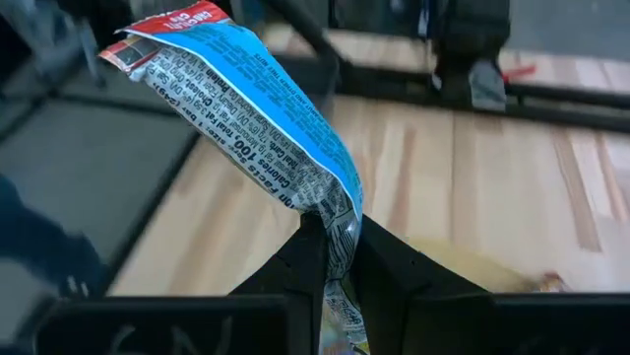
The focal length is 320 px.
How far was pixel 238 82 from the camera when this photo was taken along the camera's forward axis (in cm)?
8.8

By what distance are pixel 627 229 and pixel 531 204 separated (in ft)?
0.339

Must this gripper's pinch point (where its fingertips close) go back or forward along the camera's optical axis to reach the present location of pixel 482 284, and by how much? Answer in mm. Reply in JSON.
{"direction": "forward", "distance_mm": 236}

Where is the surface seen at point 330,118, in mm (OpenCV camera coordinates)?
(27, -88, 509)

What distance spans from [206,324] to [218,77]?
0.221 feet

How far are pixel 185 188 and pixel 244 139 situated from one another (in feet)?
1.273

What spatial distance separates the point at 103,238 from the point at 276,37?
1.409 feet

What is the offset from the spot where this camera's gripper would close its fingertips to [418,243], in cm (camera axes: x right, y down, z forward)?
(11.5, 6.3, 27.0)

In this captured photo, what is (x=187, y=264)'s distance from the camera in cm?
37.8

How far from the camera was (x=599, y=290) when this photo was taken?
338 mm

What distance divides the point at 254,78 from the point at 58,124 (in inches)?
24.29

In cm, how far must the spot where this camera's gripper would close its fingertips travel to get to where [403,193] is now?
33.2

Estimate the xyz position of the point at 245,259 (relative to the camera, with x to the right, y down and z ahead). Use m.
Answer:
(-0.080, 0.101, 0.379)

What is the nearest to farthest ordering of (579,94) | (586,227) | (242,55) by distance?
(242,55)
(586,227)
(579,94)

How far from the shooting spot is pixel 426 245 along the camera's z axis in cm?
37.8

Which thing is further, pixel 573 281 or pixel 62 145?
pixel 62 145

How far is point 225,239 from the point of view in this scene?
0.396 metres

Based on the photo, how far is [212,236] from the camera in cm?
40.0

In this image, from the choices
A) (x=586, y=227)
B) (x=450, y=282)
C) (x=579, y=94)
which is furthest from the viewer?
(x=579, y=94)

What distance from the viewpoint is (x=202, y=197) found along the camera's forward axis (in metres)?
0.434

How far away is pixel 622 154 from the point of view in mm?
440

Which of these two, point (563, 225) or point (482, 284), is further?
point (563, 225)

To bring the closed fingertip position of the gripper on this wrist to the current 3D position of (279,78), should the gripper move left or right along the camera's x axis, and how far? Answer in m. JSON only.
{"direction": "left", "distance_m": 0.021}

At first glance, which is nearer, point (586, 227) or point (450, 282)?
point (450, 282)

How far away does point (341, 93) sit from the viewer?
0.538 meters

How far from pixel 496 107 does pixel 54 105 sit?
2.463 ft

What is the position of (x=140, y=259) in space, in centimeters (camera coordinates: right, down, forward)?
(-20.8, 10.3, 38.4)
